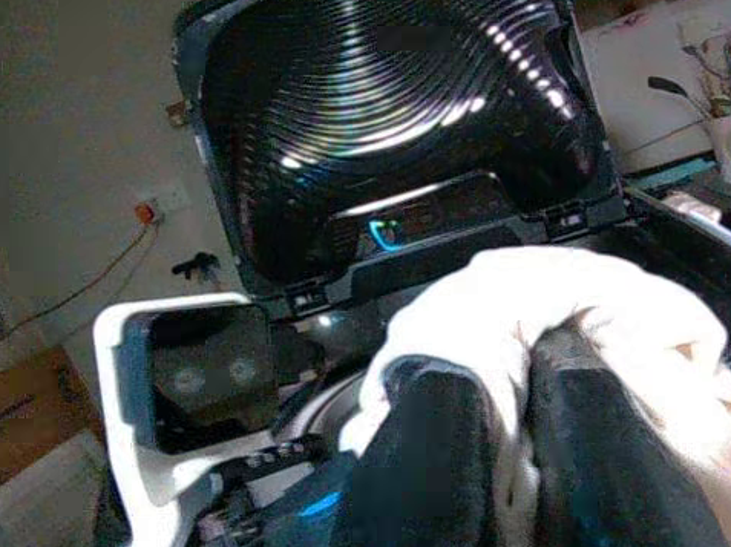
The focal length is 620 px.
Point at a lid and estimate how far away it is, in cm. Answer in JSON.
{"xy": [391, 100], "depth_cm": 74.3}
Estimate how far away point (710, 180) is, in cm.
141.8
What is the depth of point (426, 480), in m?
0.063
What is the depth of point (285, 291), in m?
0.832
